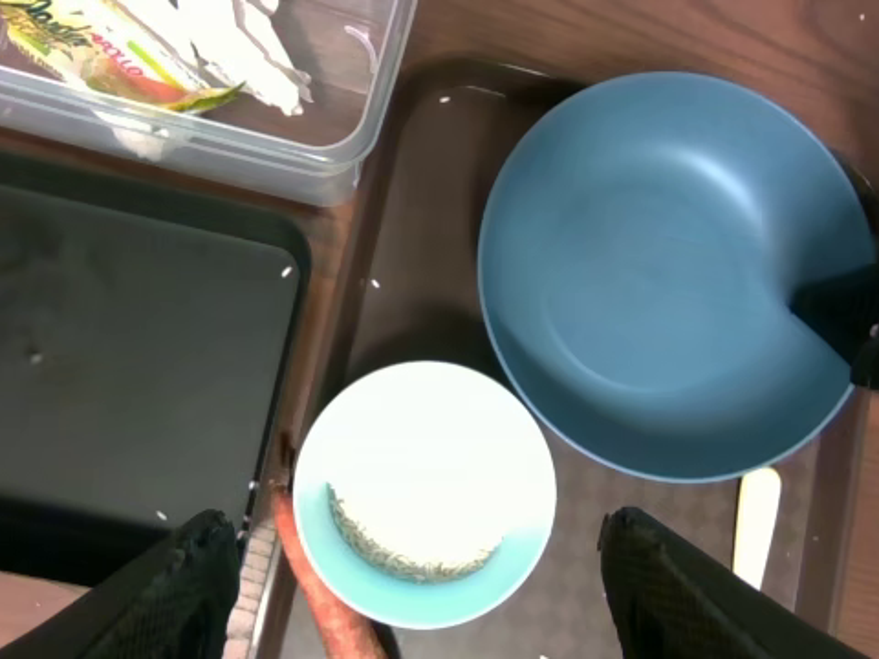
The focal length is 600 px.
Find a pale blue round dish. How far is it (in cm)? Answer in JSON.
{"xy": [676, 209], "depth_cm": 34.0}
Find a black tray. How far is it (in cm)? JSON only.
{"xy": [63, 302], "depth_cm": 31.1}
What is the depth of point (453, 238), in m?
0.333
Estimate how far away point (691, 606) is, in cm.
6.8
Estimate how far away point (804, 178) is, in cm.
31.3
